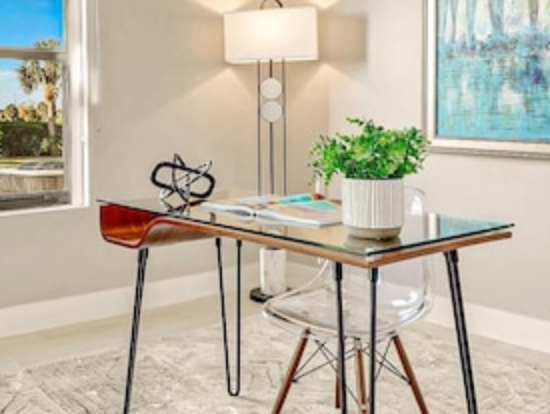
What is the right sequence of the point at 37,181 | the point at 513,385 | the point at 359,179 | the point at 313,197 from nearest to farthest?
the point at 359,179 → the point at 313,197 → the point at 513,385 → the point at 37,181

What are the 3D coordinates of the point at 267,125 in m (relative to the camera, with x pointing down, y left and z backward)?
(-0.52, 0.06, -4.69)

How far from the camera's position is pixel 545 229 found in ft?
11.9

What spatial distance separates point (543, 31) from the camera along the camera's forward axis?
347cm

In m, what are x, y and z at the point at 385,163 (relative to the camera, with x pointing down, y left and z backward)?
(-0.11, -0.26, -1.91)

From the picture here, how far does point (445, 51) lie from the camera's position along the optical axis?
151 inches

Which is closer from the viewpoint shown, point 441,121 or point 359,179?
point 359,179

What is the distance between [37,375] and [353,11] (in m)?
2.56

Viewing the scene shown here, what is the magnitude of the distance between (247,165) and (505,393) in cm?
208

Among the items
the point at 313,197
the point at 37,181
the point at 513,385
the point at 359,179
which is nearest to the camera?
the point at 359,179

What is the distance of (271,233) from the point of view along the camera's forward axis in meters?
1.99

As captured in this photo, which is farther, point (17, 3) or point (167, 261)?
point (167, 261)

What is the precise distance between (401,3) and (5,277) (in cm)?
248

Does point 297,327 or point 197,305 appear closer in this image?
point 297,327

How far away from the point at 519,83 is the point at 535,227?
2.15ft

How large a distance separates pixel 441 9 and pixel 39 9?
80.3 inches

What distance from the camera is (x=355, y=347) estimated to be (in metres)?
2.30

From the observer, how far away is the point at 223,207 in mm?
2316

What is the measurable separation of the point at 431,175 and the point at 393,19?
84 centimetres

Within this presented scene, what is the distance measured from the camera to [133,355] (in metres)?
2.58

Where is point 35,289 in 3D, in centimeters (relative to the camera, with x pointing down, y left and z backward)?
(42, 121, -370)

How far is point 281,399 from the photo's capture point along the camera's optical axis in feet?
8.21

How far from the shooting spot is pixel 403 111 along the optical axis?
408cm
